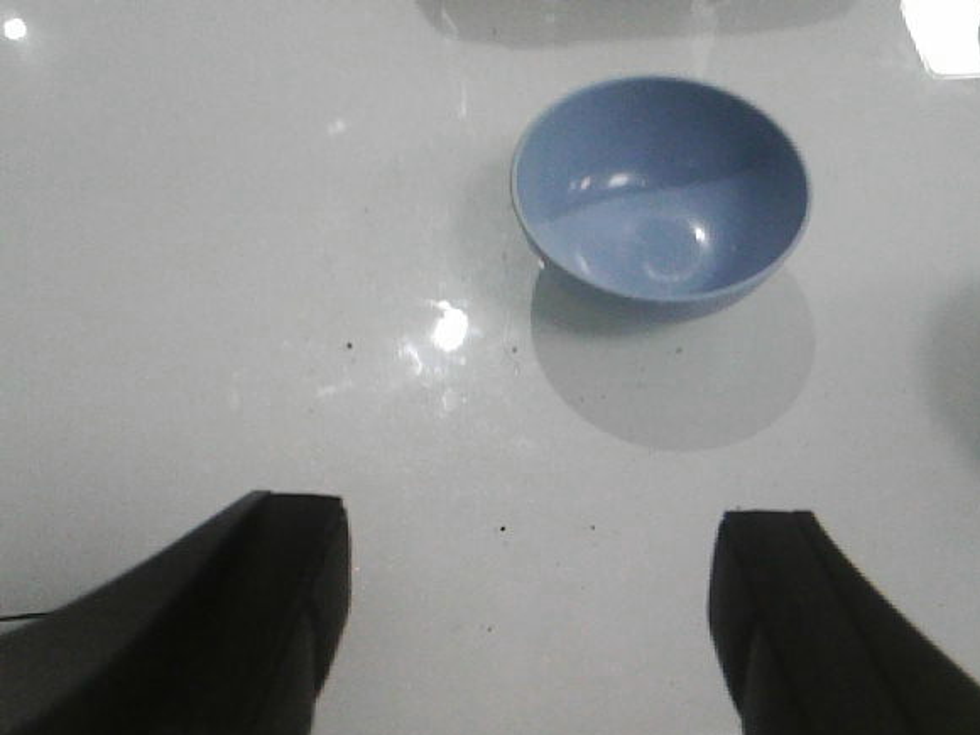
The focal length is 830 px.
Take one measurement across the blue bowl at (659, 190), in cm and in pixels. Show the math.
Actual size ≈ 13.2 cm
Edges: (515, 154), (802, 226)
Apparent size = sqrt((802 - 515)^2 + (226 - 154)^2) = 296 px
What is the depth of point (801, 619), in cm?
8.8
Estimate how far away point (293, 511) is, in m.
0.107
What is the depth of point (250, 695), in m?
0.078
